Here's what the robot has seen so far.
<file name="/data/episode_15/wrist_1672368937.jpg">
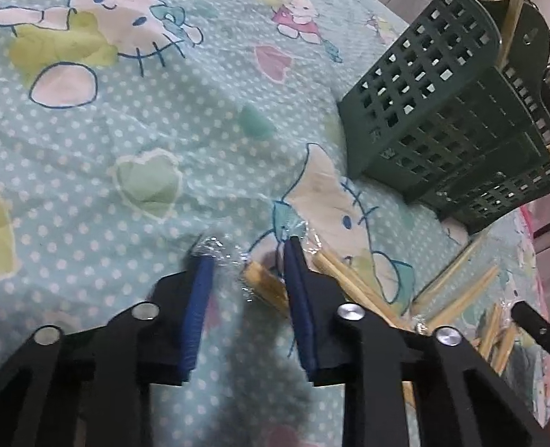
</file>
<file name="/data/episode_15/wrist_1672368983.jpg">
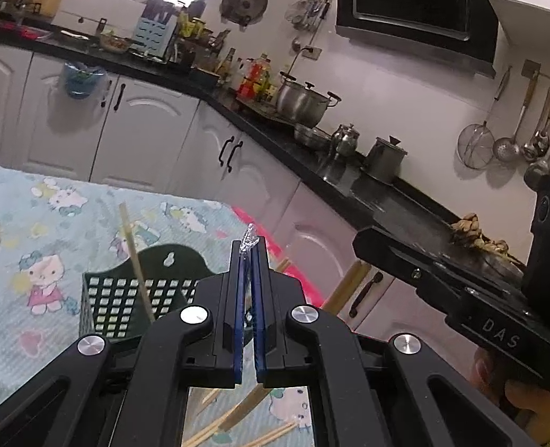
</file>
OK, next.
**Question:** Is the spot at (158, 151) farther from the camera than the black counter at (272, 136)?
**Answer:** Yes.

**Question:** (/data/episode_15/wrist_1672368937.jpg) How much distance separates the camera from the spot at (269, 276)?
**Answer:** About 5 inches.

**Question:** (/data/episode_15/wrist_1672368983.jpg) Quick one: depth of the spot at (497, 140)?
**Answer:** About 36 inches.

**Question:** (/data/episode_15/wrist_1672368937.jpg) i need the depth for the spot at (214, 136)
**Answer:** About 5 inches.

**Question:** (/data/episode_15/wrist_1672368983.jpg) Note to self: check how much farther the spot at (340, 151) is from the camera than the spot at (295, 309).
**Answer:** About 44 inches.

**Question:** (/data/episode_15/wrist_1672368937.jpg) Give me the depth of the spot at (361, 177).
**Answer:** About 8 inches.

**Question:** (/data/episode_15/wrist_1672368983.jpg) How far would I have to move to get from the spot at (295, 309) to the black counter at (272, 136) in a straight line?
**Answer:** About 39 inches.

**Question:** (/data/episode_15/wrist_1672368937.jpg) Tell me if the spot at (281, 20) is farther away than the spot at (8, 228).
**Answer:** Yes.

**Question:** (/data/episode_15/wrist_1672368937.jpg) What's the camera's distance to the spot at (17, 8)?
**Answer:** About 4 inches.

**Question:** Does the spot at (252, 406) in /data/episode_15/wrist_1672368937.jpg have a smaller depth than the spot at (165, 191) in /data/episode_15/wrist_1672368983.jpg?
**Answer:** Yes.

